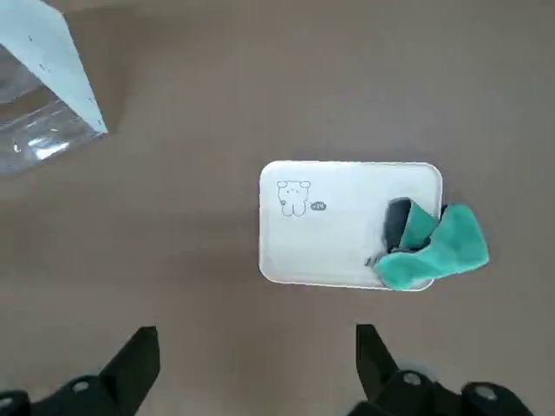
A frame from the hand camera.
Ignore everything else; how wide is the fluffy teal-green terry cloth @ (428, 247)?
15.0 centimetres

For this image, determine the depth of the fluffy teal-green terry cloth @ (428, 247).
52.6 centimetres

